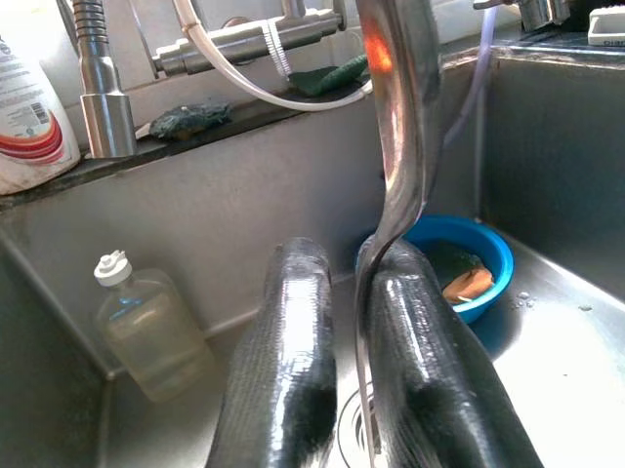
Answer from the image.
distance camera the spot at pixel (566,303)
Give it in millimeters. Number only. 398
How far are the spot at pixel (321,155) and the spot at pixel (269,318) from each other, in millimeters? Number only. 363
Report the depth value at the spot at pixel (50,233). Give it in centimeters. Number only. 35.1
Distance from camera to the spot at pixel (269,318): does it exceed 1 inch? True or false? true
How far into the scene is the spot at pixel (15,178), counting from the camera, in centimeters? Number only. 32.7
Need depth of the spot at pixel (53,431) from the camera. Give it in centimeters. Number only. 31.2
